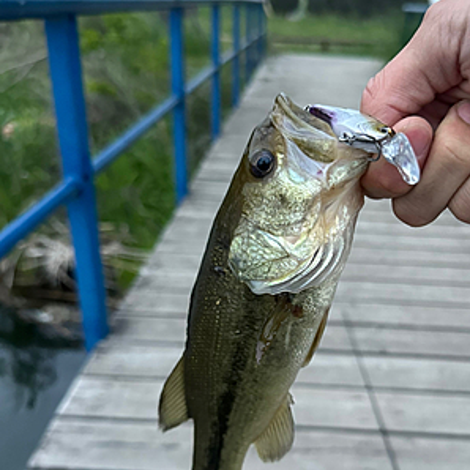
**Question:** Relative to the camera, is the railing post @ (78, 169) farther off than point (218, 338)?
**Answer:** yes

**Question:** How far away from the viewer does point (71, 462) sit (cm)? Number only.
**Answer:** 223.7

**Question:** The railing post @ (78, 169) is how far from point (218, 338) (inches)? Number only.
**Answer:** 51.0

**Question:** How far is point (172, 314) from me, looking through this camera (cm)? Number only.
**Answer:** 309.8

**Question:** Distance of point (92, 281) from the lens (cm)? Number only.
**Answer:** 273.5

